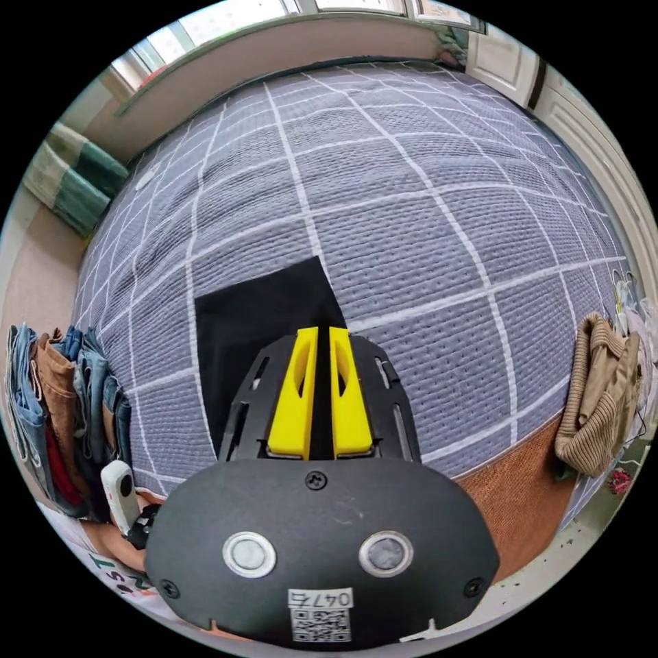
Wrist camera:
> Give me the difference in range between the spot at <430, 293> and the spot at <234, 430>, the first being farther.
7.5 centimeters
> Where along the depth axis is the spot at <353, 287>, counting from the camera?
14.7 centimeters
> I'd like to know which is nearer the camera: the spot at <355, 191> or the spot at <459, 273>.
The spot at <459, 273>
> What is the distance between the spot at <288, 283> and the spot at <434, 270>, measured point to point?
12.0 centimeters
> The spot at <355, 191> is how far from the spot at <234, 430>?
20.7 centimeters
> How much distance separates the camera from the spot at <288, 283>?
15.5 centimeters
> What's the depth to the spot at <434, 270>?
13.8 centimeters
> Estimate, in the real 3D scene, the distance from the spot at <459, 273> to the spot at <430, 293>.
3.4 centimeters
